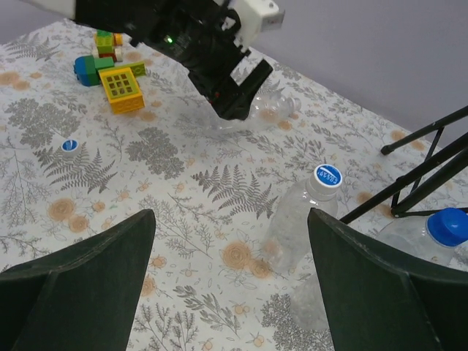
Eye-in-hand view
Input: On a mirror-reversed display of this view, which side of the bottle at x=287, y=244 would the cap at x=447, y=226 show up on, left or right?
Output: left
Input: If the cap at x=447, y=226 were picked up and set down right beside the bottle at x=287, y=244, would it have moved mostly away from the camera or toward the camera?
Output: away from the camera
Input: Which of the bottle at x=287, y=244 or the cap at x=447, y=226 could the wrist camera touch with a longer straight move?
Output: the bottle
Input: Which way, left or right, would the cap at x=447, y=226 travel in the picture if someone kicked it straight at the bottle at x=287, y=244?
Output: left
